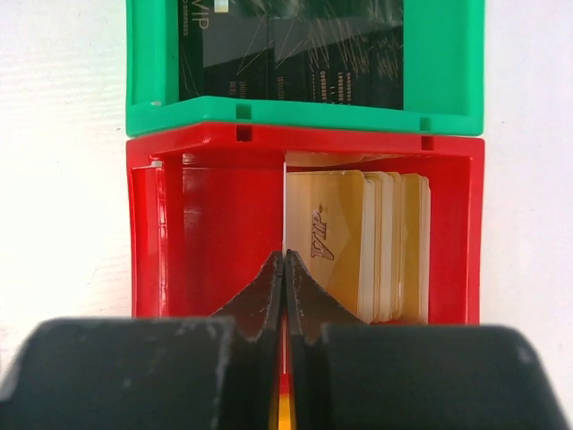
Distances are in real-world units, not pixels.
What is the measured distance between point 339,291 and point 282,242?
1.94 inches

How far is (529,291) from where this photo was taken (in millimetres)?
287

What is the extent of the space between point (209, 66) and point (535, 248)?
0.29 m

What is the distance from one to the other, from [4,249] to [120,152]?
83 millimetres

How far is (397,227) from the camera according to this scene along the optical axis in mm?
209

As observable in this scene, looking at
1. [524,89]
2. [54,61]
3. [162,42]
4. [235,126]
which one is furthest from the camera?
[524,89]

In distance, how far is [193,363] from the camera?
31 millimetres

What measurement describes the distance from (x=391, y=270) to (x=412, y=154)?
0.07m

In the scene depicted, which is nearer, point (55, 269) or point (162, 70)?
point (162, 70)

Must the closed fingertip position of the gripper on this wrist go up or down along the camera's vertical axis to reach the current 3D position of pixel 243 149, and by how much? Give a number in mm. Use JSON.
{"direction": "up", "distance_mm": 49}

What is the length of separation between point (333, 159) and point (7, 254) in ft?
0.62

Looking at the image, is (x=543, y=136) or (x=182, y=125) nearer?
(x=182, y=125)

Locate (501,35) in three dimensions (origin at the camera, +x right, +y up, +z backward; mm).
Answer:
(167, 144, -270)

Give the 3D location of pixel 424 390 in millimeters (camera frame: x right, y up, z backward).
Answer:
(12, -15, -30)

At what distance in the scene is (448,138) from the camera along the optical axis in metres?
0.17

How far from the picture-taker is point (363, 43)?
22.2cm

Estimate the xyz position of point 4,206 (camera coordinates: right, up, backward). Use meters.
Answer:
(-0.159, 0.007, -0.194)

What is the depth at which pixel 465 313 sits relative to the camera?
185 mm

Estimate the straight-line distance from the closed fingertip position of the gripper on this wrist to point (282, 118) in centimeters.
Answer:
6.2

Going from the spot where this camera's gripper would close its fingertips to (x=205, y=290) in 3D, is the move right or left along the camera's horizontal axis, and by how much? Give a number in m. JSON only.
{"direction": "left", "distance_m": 0.050}

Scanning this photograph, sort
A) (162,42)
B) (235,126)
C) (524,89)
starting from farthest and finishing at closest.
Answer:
(524,89), (162,42), (235,126)

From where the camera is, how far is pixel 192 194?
21.6 centimetres

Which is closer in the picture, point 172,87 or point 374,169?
point 172,87

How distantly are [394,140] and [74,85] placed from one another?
18.2 cm

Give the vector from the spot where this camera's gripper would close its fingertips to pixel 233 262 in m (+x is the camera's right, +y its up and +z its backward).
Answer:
(-0.034, -0.010, -0.076)

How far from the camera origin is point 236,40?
210mm

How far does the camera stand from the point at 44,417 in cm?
2.9
